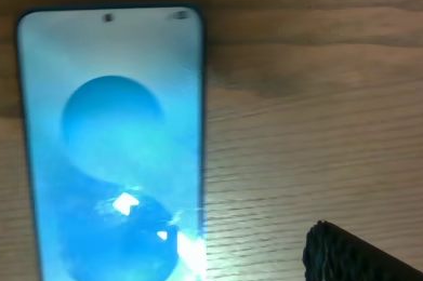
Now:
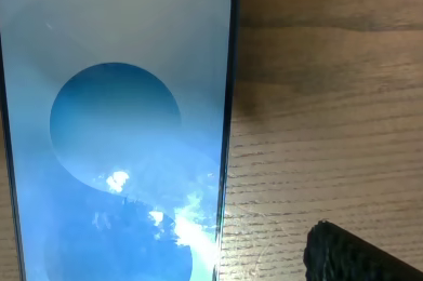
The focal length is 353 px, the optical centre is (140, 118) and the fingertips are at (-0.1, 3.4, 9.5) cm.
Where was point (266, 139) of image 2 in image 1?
[238, 136]
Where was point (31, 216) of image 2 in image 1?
[47, 205]
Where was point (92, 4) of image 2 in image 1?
[92, 31]
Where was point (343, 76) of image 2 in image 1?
[297, 82]
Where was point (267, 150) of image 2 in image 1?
[239, 145]
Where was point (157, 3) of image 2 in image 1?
[143, 29]
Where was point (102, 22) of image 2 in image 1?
[100, 44]
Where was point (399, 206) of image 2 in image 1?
[355, 191]
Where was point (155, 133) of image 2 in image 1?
[145, 133]
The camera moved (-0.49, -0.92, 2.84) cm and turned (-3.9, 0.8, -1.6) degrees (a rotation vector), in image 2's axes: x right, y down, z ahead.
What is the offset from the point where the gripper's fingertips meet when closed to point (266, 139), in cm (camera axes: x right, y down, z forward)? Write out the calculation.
Match in image 1: (238, 136)
Lens distortion: small
With the camera's turn undone = (238, 136) rotated by (3.9, -0.8, 1.6) degrees = (232, 115)
Shift in x = 232 - 266 = -34 px
Pixels from centre = 232 - 140 = 92 px
Depth = (focal length * move right - pixels from centre * move ahead) / shift = (353 * (-0.49) - 92 * 2.84) / (-34) = (-172.97 - 261.28) / (-34) = -434.25 / (-34) = 12.8 cm
Right of the camera = (x - centre x) * depth / focal length = (266 - 140) * 12.8 / 353 = 4.6 cm
Down from the camera = (y - centre y) * depth / focal length = (139 - 118) * 12.8 / 353 = 0.8 cm
From the fingertips = (right, down, depth) - fingertips = (4.6, 0.8, 12.8) - (-0.1, 3.4, 9.5) = (4.7, -2.6, 3.3) cm
Between the fingers? no
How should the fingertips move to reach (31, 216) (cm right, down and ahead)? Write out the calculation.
Match in image 1: (47, 205)
Lens distortion: small
With the camera's turn undone = (47, 205) rotated by (3.9, -0.8, 1.6) degrees = (41, 178)
Shift in y = 178 - 216 = -38 px
Pixels from centre = 178 - 118 = 60 px
Depth = (focal length * move down - pixels from centre * move ahead) / shift = (353 * (-0.92) - 60 * 2.84) / (-38) = (-324.76 - 170.4) / (-38) = -495.16 / (-38) = 13.0 cm
Right of the camera = (x - centre x) * depth / focal length = (31 - 140) * 13.0 / 353 = -4.0 cm
Down from the camera = (y - centre y) * depth / focal length = (216 - 118) * 13.0 / 353 = 3.6 cm
From the fingertips = (right, down, depth) - fingertips = (-4.0, 3.6, 13.0) - (-0.1, 3.4, 9.5) = (-3.9, 0.2, 3.5) cm
Between the fingers? no
